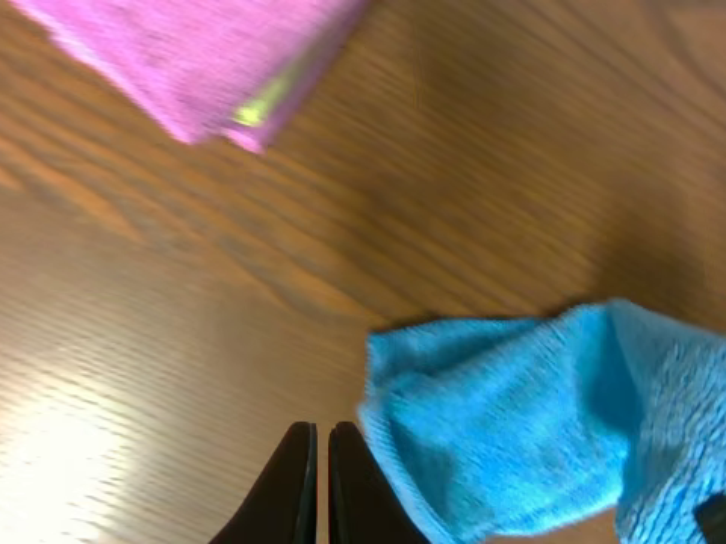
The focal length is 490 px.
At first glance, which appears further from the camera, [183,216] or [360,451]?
[183,216]

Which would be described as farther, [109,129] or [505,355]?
[505,355]

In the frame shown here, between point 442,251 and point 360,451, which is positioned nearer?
point 360,451

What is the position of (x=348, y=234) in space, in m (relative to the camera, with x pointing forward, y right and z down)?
(0.251, -0.008, -0.019)

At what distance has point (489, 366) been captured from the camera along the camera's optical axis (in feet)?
0.848

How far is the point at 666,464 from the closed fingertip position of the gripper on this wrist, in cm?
14.6

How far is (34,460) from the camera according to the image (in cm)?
21.3

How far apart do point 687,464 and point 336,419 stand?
14.4cm

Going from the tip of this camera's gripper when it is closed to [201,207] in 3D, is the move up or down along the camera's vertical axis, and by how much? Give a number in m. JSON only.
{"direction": "up", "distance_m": 0.065}

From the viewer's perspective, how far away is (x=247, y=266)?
0.782ft

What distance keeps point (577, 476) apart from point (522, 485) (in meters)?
0.030

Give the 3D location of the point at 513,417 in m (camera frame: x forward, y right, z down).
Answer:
(0.257, 0.076, 0.075)

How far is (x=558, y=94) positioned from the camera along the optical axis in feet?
0.925

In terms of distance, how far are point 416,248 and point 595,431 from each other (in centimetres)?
13.2

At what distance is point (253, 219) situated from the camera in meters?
0.239

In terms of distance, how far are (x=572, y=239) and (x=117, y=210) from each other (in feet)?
0.786

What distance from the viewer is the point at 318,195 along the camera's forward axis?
24.8 centimetres

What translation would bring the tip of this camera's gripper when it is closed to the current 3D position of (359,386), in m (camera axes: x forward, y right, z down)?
(0.157, 0.007, 0.024)

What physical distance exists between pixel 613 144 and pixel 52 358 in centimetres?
31.6

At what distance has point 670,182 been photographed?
0.978 ft

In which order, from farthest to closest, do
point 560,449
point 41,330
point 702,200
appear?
point 702,200
point 560,449
point 41,330

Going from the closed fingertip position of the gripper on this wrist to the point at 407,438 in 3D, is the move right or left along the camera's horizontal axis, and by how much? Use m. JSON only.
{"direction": "right", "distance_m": 0.031}

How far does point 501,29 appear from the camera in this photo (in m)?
0.274

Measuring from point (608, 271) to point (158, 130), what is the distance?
25.2 cm

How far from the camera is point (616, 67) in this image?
29.1 cm

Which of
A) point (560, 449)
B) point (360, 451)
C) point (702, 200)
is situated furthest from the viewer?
point (702, 200)

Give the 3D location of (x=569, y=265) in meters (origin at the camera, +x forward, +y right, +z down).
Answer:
(0.281, 0.113, -0.004)
